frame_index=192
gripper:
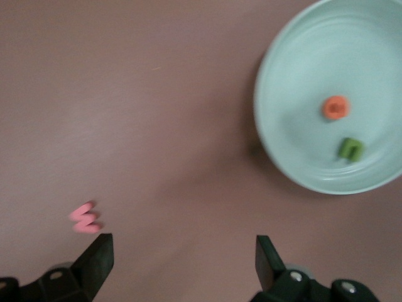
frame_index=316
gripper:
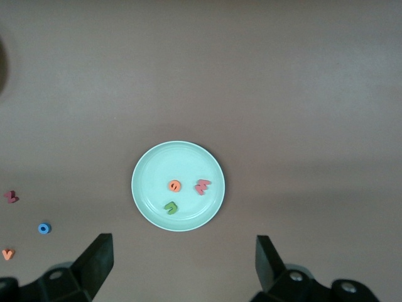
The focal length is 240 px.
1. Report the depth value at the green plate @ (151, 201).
0.539 metres.
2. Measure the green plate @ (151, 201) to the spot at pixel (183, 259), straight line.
0.158 metres.
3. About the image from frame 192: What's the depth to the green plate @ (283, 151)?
0.260 metres.
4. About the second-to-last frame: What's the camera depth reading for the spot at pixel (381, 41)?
0.250 metres.
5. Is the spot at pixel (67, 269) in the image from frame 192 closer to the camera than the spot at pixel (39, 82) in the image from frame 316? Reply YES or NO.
YES.
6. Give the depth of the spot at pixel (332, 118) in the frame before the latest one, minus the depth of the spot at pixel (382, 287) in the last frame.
-0.292 metres.
